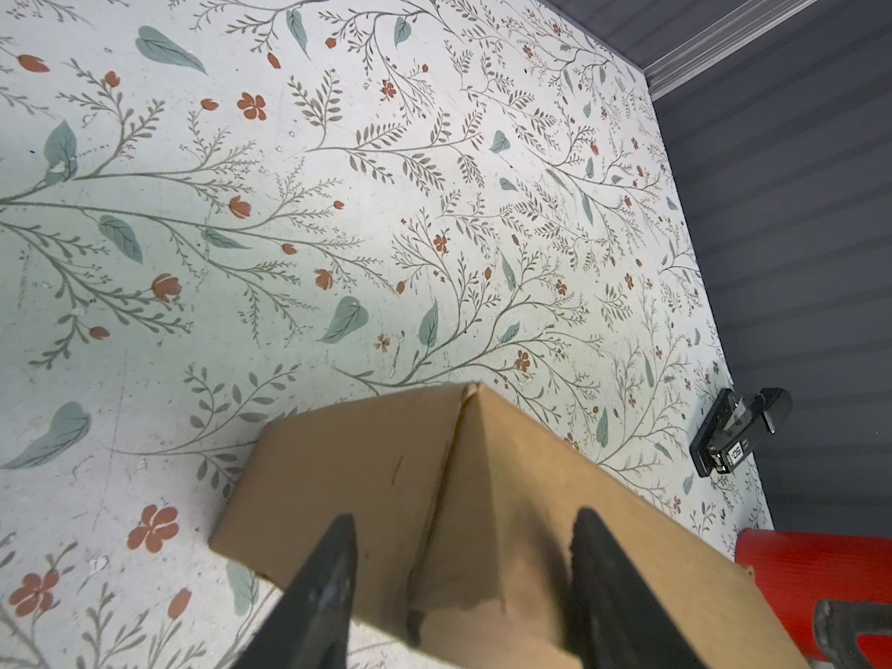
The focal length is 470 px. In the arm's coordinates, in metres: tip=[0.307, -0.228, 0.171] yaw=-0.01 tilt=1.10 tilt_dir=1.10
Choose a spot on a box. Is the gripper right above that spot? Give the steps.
Box: pixel (463, 489)
Spot straight below the gripper: (461, 535)
Error right in the picture ≈ -0.007 m
Error up in the picture ≈ 0.008 m
Picture right, in the arm's axes = (cos(yaw), sin(yaw)) = (cos(-0.01), sin(-0.01)) = (1.000, -0.010)
Picture up, in the arm's axes = (-sin(yaw), cos(yaw)) = (0.010, 1.000)
Move = error right · picture right + error up · picture up = -0.007 · (1.000, -0.010) + 0.008 · (0.010, 1.000) = (-0.007, 0.008) m
New position = tip + move = (0.307, -0.228) + (-0.007, 0.008) = (0.300, -0.220) m
Distance to move = √((-0.007)² + 0.008²) = 0.011 m
Lined up (within 0.02 m)? 0.011 < 0.02, so yes
